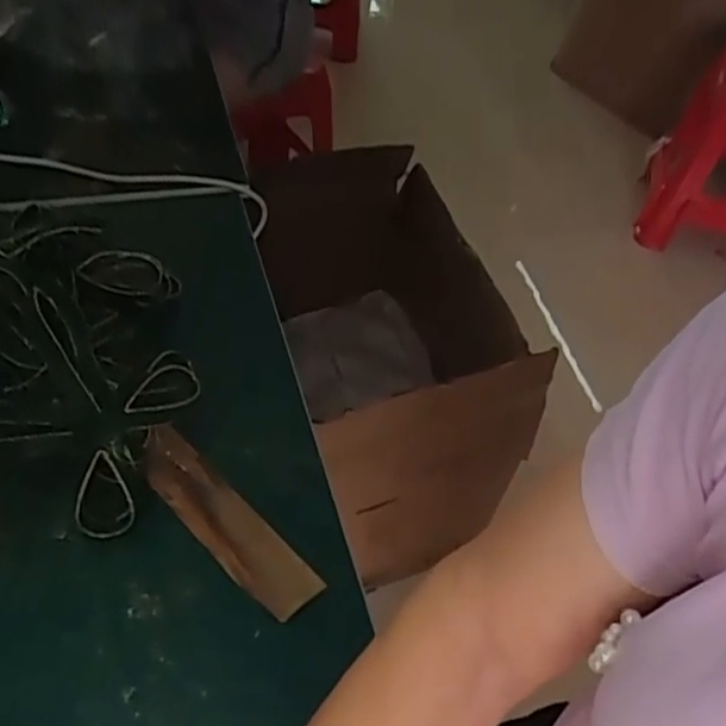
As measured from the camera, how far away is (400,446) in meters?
1.10

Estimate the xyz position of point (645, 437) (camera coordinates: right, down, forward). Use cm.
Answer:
(10.8, 2.9, 28.7)

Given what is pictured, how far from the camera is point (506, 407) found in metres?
1.17

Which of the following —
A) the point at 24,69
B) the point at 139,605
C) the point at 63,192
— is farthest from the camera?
the point at 24,69

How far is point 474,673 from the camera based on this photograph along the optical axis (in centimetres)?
37.2

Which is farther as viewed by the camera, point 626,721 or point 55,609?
point 55,609

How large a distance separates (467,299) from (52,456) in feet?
2.11

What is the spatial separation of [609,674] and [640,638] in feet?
0.08

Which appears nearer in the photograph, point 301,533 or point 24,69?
point 301,533

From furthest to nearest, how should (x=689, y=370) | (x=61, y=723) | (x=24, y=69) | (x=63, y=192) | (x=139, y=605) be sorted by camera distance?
(x=24, y=69) > (x=63, y=192) > (x=139, y=605) > (x=61, y=723) > (x=689, y=370)

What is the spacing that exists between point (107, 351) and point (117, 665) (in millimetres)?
275

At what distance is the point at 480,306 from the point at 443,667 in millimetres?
788

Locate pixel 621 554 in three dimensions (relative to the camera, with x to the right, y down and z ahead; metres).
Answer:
(0.100, 0.074, 0.289)

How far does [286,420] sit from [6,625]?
1.023 feet

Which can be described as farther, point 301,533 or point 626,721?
point 301,533

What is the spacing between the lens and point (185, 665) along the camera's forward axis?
0.59m

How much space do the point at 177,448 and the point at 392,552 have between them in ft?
2.23

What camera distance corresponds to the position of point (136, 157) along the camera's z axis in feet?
3.98

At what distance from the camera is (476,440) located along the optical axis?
3.924 ft

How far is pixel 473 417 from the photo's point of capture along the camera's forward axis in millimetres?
1140

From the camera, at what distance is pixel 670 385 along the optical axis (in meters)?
0.28

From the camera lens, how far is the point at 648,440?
284mm

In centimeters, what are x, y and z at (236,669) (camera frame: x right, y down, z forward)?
(-10.0, 24.1, 58.7)
